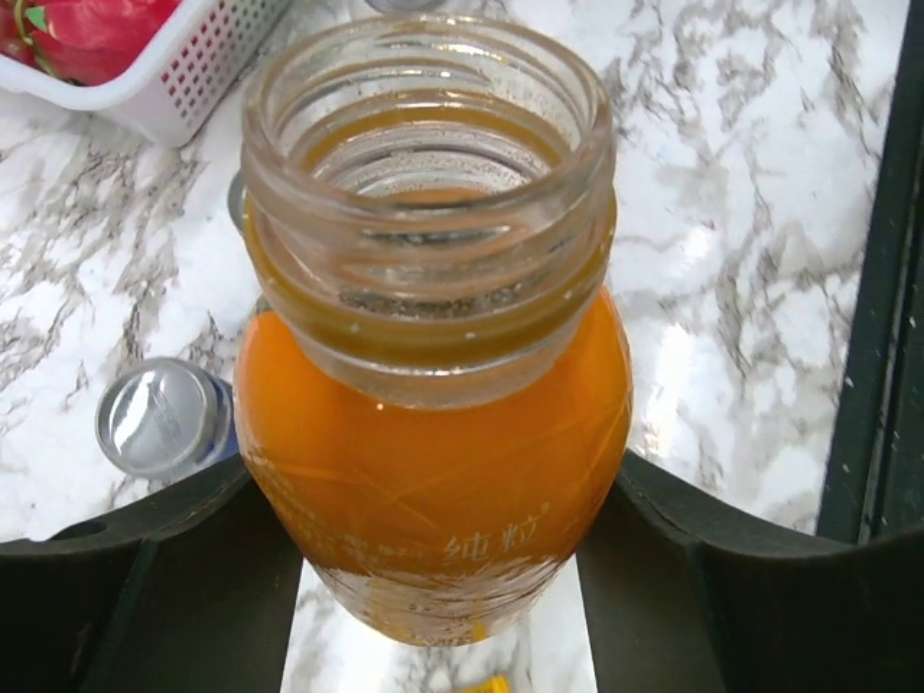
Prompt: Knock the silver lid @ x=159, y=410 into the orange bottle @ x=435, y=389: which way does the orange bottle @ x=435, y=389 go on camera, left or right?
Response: right

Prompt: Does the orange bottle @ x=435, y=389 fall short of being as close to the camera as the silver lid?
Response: no

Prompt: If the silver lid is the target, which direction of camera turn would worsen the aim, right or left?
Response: right

